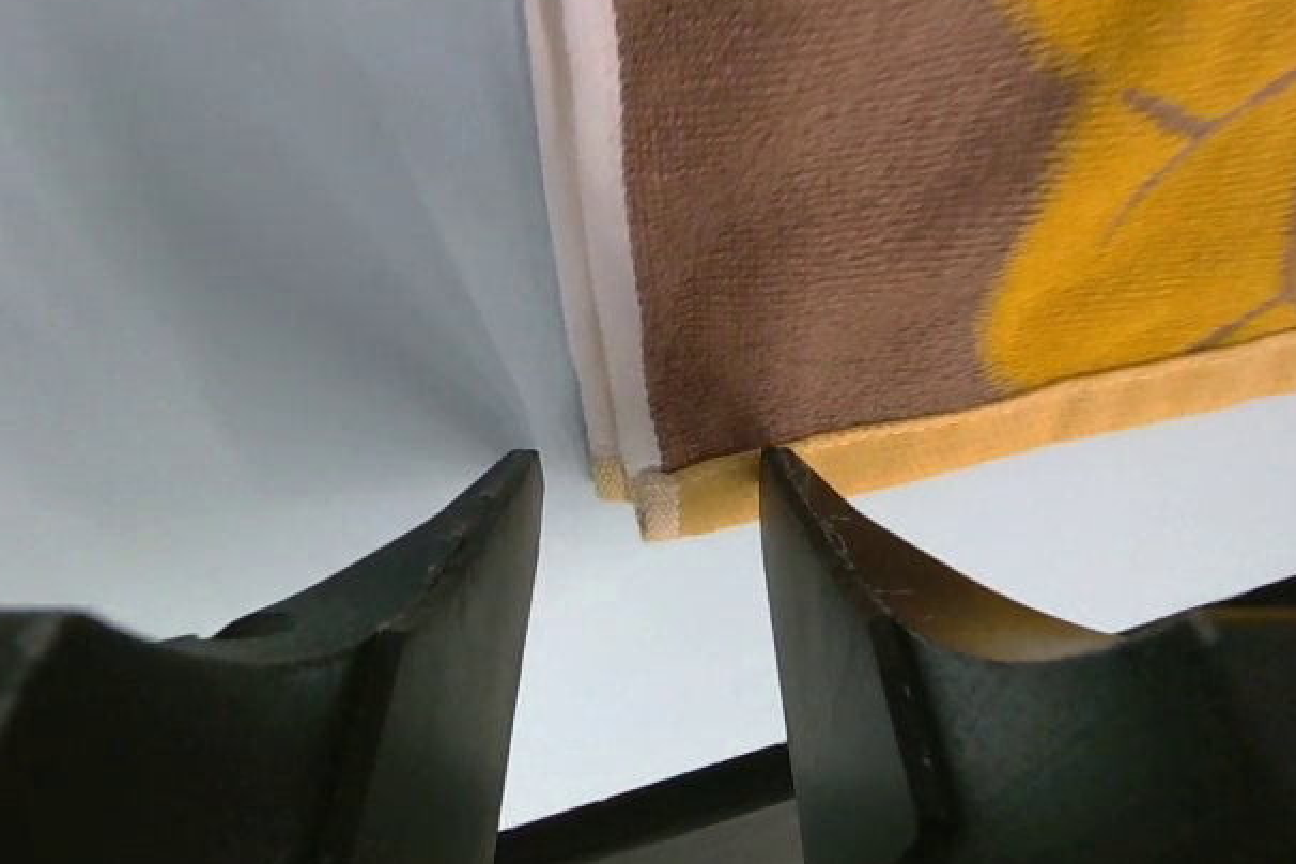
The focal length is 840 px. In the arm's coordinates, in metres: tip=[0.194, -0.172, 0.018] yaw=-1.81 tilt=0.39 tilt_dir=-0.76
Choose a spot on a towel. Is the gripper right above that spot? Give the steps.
Towel: pixel (937, 146)
Going straight down, the gripper lands at: (634, 425)
Offset right in the picture ≈ 0.053 m
Offset up in the picture ≈ 0.051 m
Picture right, in the arm's axes = (cos(yaw), sin(yaw)) = (cos(-1.81), sin(-1.81)) = (-0.237, -0.972)
Picture up, in the arm's axes = (-sin(yaw), cos(yaw)) = (0.972, -0.237)
Move = offset right · picture right + offset up · picture up = 0.053 · (-0.237, -0.972) + 0.051 · (0.972, -0.237) = (0.037, -0.064) m
New position = tip + move = (0.194, -0.172) + (0.037, -0.064) = (0.231, -0.236) m
Length of the move = √(0.037² + (-0.064)²) = 0.074 m
Lined up (within 0.02 m)? 0.074 ≥ 0.02, so no
